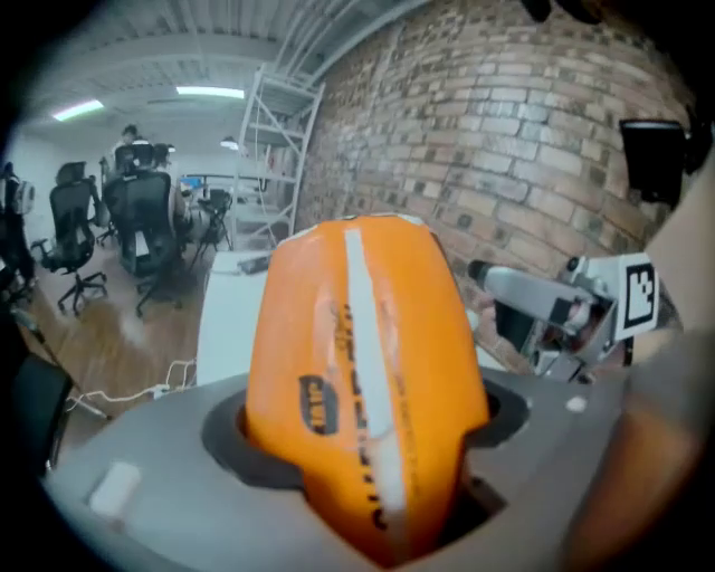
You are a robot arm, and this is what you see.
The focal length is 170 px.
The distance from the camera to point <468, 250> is 430 millimetres.
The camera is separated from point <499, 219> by 350 millimetres.
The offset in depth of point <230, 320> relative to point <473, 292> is -135 millimetres.
